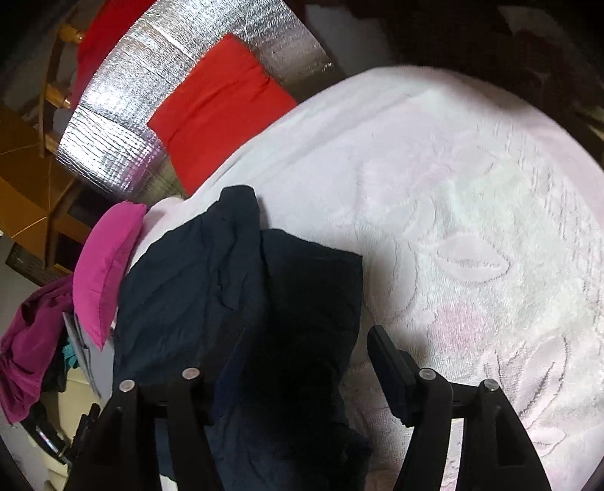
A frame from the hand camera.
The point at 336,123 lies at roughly 31.7 cm from the camera.
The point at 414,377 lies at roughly 6.8 cm from the camera.
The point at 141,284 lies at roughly 24.8 cm from the camera.
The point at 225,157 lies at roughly 53.0 cm from the camera.
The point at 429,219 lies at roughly 16.4 cm from the camera.
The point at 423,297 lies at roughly 14.1 cm from the camera.
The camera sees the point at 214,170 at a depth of 54.0 cm.
